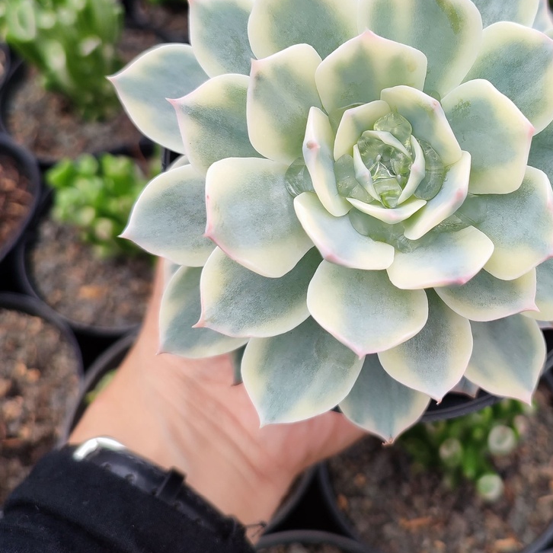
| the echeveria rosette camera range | 13.7 inches |
